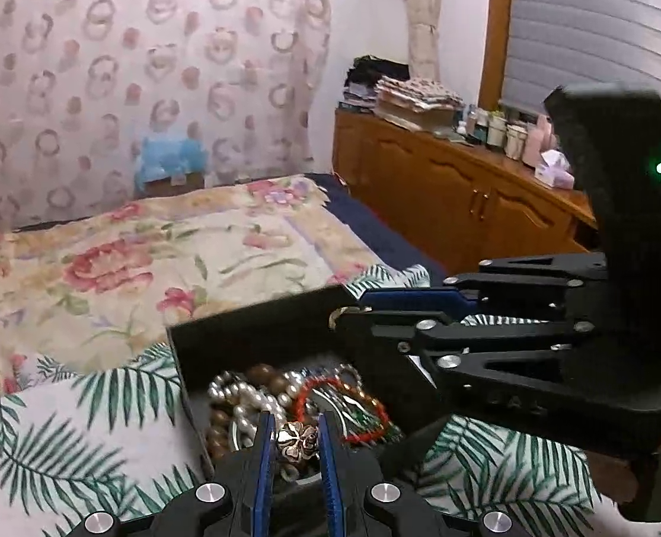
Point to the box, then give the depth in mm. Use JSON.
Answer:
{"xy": [239, 343], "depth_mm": 240}

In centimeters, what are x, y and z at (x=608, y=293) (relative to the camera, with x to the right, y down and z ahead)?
(11.5, 0.4, 11.9)

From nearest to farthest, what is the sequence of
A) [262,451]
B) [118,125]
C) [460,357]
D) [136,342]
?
[262,451]
[460,357]
[136,342]
[118,125]

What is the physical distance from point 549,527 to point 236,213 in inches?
46.09

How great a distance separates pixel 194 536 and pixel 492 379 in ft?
0.29

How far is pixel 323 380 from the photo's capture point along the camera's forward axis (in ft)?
0.75

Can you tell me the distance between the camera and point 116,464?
177mm

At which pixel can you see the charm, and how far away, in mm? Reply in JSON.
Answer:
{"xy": [299, 442], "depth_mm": 175}

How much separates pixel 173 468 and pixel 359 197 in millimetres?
2043

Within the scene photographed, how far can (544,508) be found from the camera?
0.18 metres

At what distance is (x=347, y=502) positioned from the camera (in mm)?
67

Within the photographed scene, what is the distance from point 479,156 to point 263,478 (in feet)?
5.10

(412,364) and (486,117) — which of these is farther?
(486,117)

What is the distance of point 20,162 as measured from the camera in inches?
51.40

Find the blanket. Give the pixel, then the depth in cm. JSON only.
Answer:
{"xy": [61, 451], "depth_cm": 17.3}

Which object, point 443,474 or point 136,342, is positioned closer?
point 443,474

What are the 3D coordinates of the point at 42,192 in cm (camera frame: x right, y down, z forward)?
(-146.5, -47.9, 144.8)

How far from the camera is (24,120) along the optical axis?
4.030 feet

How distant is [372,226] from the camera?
120.6 cm

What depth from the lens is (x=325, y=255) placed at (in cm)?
99.5
